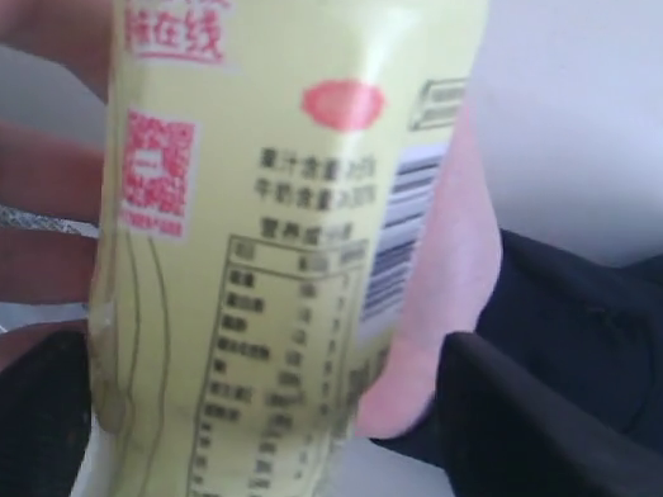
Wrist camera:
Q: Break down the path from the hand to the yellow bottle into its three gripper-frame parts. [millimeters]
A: right: 4, up: 62 and back: 25
